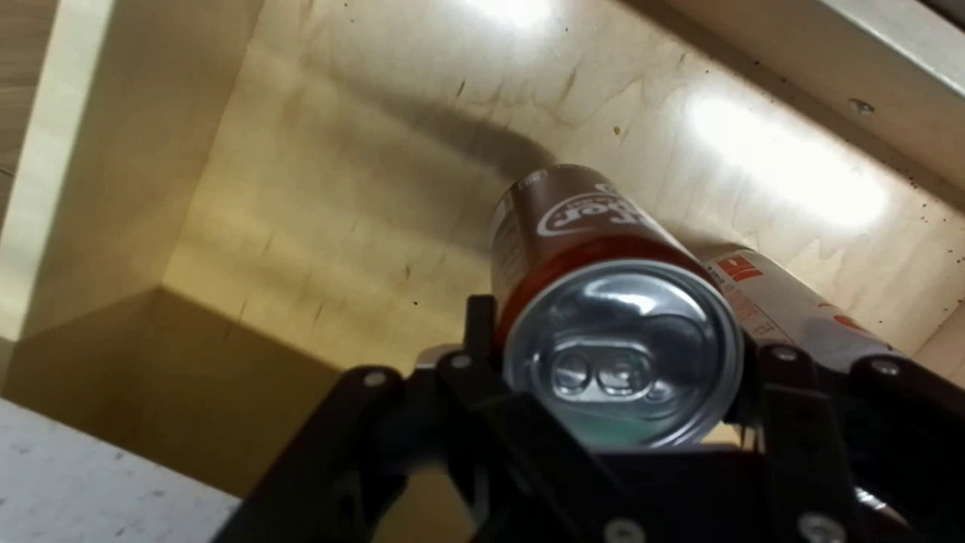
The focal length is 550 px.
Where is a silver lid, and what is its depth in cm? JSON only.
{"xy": [624, 344], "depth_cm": 12.2}
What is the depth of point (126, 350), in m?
0.266
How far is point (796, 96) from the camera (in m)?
0.233
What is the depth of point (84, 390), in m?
0.244
